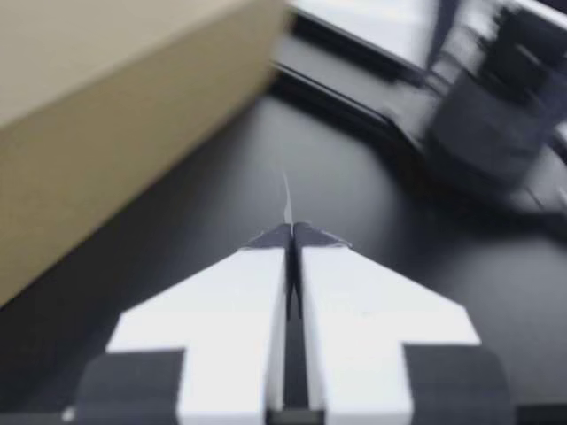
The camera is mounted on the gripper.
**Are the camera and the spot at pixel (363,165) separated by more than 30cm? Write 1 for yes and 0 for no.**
1

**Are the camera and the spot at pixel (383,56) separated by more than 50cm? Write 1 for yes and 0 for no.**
1

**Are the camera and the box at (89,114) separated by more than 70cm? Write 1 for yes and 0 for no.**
0

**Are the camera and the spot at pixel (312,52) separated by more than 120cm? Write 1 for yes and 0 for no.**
0

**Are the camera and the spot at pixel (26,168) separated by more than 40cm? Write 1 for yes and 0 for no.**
0

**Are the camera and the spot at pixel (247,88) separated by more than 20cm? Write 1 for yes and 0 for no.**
1

